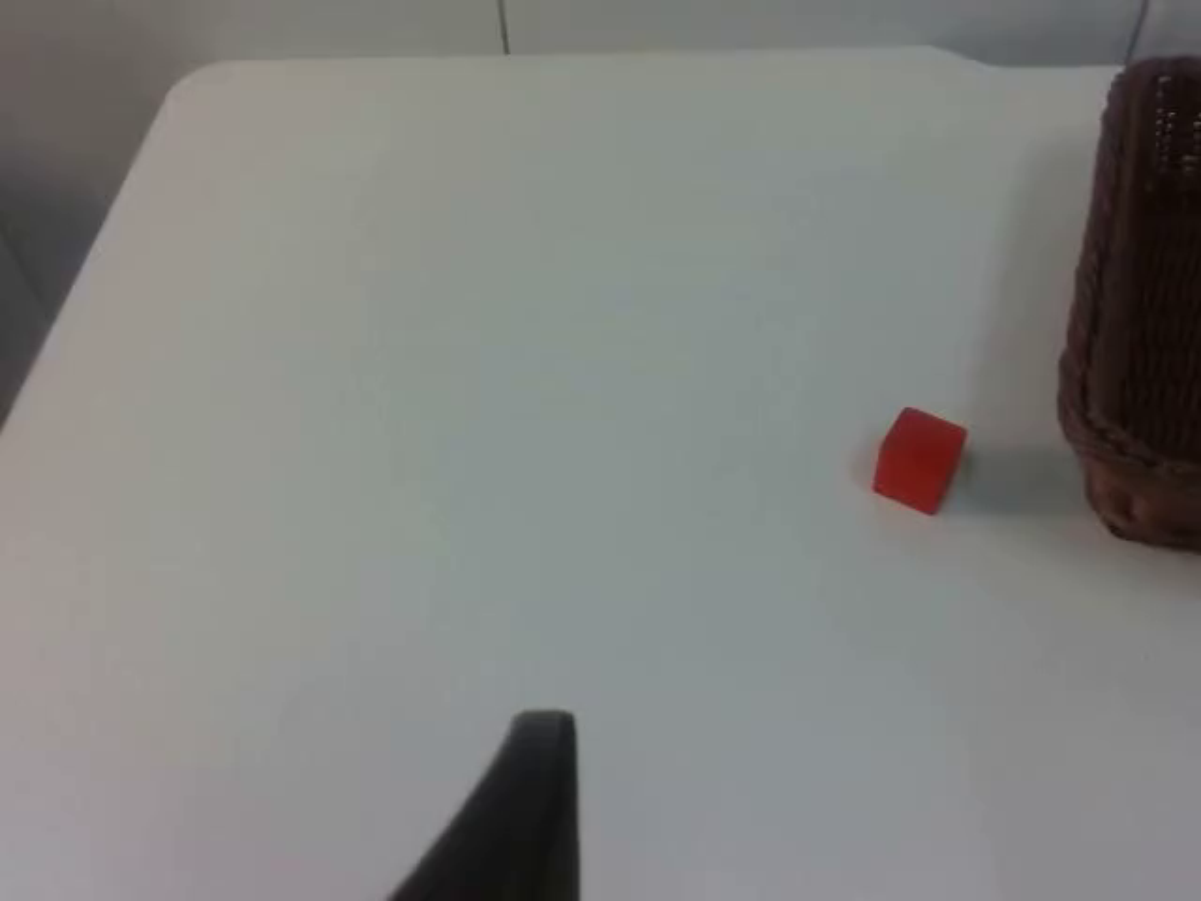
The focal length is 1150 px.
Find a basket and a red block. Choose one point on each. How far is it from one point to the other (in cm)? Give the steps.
Basket: pixel (1141, 318), depth ≈ 55.8 cm
Red block: pixel (920, 460), depth ≈ 47.8 cm
Gap in the image plane ≈ 14.5 cm
Depth gap = 55.8 - 47.8 = 8.0 cm
Distance = sqrt(gap in the image plane^2 + depth gap^2) = sqrt(14.5^2 + 8.0^2) = 16.6 cm
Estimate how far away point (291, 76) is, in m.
0.746
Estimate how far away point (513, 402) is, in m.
0.550
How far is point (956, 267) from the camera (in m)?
0.600
